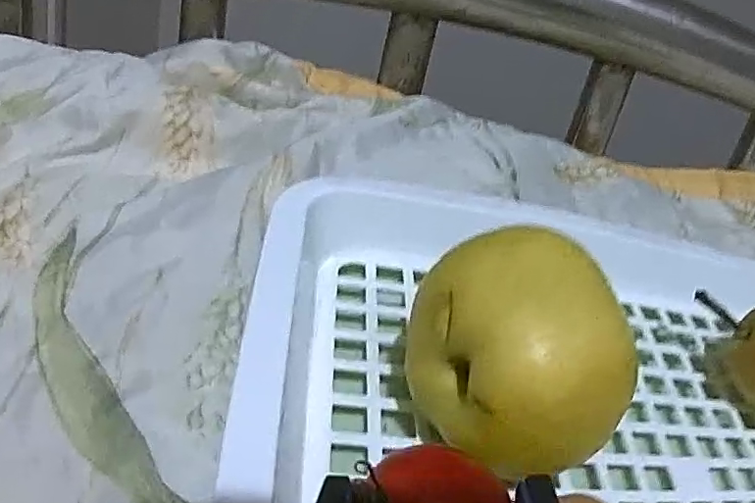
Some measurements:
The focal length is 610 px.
Q1. Suppose you stand behind the camera facing the same way. Which shoulder, left or right, is the yellow apple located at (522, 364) farther from?
(A) left (B) right
A1. A

Q2. With columns numbered from the left edge, is the column shift that would bring the yellow apple to the centre negative or positive?
(A) positive (B) negative
A2. B

